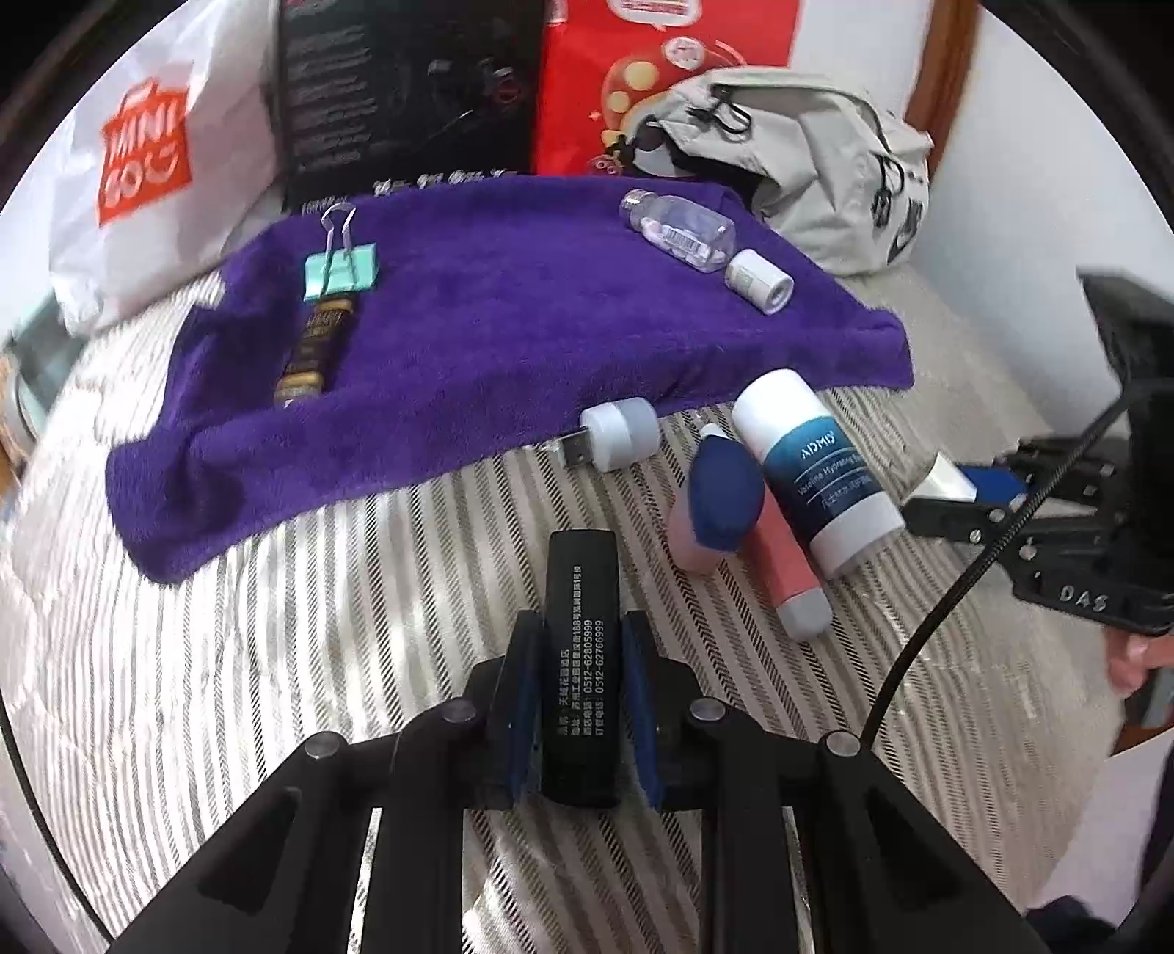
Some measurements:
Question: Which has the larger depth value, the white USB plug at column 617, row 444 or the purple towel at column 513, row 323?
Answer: It would be the purple towel.

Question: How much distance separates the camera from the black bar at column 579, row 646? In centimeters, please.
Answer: The depth is 11.2 cm.

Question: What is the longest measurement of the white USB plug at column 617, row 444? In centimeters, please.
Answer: Maybe 3.6 cm.

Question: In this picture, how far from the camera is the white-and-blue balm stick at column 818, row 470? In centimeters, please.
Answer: Estimated at 13.6 cm.

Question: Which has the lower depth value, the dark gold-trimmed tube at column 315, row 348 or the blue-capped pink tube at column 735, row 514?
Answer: The blue-capped pink tube, by the look of it.

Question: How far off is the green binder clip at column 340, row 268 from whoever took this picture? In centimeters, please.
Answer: 19.7 cm or so.

